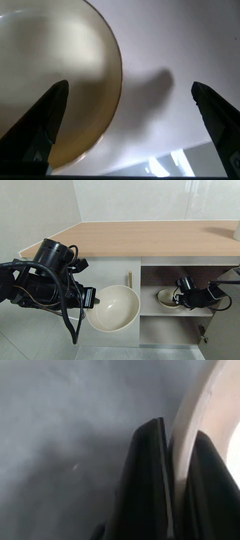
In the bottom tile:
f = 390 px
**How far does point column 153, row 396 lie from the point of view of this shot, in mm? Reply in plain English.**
The depth of point column 153, row 396 is 833 mm.

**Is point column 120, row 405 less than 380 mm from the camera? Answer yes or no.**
no

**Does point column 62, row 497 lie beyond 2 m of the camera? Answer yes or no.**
no

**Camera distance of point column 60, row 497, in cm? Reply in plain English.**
The distance from the camera to point column 60, row 497 is 78.7 cm.

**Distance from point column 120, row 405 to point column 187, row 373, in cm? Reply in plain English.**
As the crow flies, point column 187, row 373 to point column 120, row 405 is 17.4 cm.

